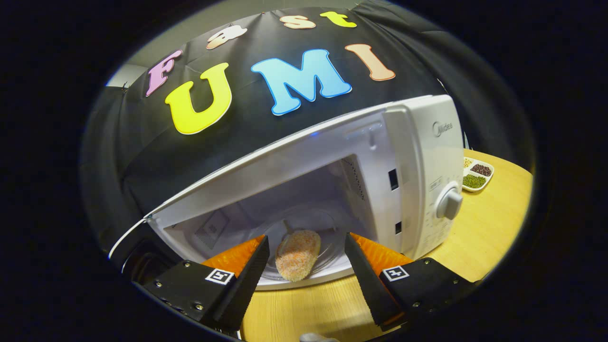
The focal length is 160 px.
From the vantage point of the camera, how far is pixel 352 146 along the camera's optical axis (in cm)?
11.2

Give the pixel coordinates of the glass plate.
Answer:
(327, 247)

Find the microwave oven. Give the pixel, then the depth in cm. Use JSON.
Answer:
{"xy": [380, 180], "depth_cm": 12.7}

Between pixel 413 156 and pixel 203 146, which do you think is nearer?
pixel 413 156

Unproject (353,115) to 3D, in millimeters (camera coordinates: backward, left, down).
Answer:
(-110, -39, -54)

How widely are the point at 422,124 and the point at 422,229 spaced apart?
0.402 ft

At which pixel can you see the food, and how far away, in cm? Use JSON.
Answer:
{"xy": [297, 255], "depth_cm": 20.8}

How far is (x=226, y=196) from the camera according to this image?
0.119 meters

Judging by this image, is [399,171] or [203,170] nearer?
[399,171]

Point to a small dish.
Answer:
(477, 171)

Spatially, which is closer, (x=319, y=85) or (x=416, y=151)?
(x=416, y=151)

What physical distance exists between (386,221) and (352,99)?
0.551m

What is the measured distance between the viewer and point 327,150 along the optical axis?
0.367ft

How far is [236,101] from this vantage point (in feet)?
1.571

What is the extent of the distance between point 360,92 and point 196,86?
0.707m

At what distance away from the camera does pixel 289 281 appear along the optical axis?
0.587 ft

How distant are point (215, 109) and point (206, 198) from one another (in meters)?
0.533

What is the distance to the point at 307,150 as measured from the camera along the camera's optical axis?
0.111 metres

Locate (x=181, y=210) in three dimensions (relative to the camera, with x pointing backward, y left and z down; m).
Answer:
(-0.121, 0.136, 0.044)

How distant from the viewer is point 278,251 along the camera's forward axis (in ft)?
0.743

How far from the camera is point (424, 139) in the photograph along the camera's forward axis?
8.3 cm
